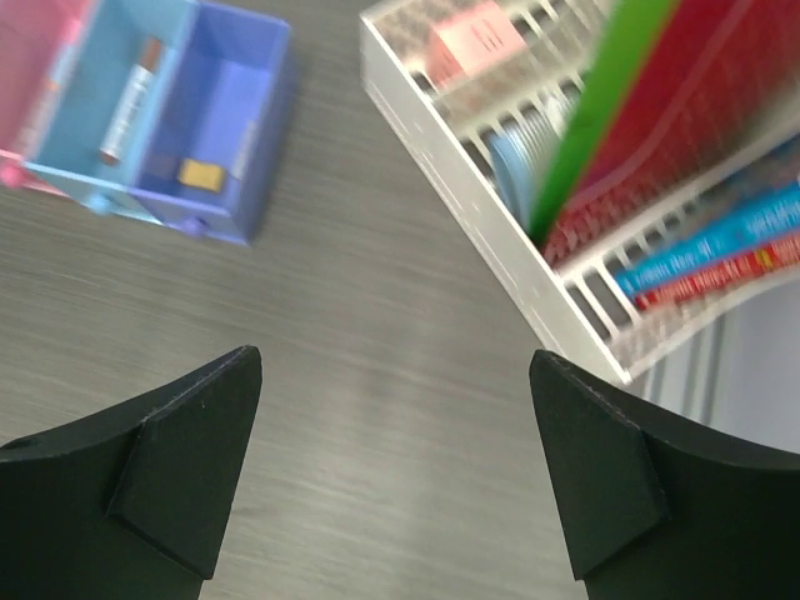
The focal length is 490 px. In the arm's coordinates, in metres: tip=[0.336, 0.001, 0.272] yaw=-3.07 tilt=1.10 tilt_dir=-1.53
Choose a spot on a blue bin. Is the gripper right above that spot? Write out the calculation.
Blue bin: pixel (63, 153)
Where the gripper would land: (378, 390)
Offset right in the image: about -0.248 m
Offset up in the image: about 0.174 m
Image right, in the arm's axes = (cos(yaw), sin(yaw)) = (cos(-3.07), sin(-3.07)) = (-0.997, -0.072)
Image up, in the arm's axes = (-sin(yaw), cos(yaw)) = (0.072, -0.997)
Move = offset right * image right + offset up * image up = -0.248 * (-0.997, -0.072) + 0.174 * (0.072, -0.997) = (0.260, -0.156) m
Goal = tip + move = (0.336, 0.001) + (0.260, -0.156) = (0.596, -0.155) m
Length of the move = sqrt(0.260^2 + (-0.156)^2) = 0.303 m
Lined up (within 0.02 m)? 0.303 >= 0.02, so no
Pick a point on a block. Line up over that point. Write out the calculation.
Block: pixel (479, 36)
Where the gripper would land: (378, 390)
Offset right in the image: about 0.074 m
Offset up in the image: about 0.279 m
Image right, in the arm's axes = (cos(yaw), sin(yaw)) = (cos(-3.07), sin(-3.07)) = (-0.997, -0.072)
Image up, in the arm's axes = (-sin(yaw), cos(yaw)) = (0.072, -0.997)
Move = offset right * image right + offset up * image up = 0.074 * (-0.997, -0.072) + 0.279 * (0.072, -0.997) = (-0.054, -0.283) m
Goal = tip + move = (0.336, 0.001) + (-0.054, -0.283) = (0.282, -0.282) m
Length of the move = sqrt((-0.054)^2 + (-0.283)^2) = 0.288 m
Lined up before moving (within 0.02 m)? 0.288 >= 0.02, so no
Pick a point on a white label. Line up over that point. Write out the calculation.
White label: pixel (131, 100)
Where the gripper would land: (378, 390)
Offset right in the image: about -0.221 m
Offset up in the image: about 0.244 m
Image right, in the arm's axes = (cos(yaw), sin(yaw)) = (cos(-3.07), sin(-3.07)) = (-0.997, -0.072)
Image up, in the arm's axes = (-sin(yaw), cos(yaw)) = (0.072, -0.997)
Move = offset right * image right + offset up * image up = -0.221 * (-0.997, -0.072) + 0.244 * (0.072, -0.997) = (0.238, -0.227) m
Goal = tip + move = (0.336, 0.001) + (0.238, -0.227) = (0.574, -0.226) m
Length of the move = sqrt(0.238^2 + (-0.227)^2) = 0.329 m
Lined up before moving (within 0.02 m)? 0.329 >= 0.02, so no
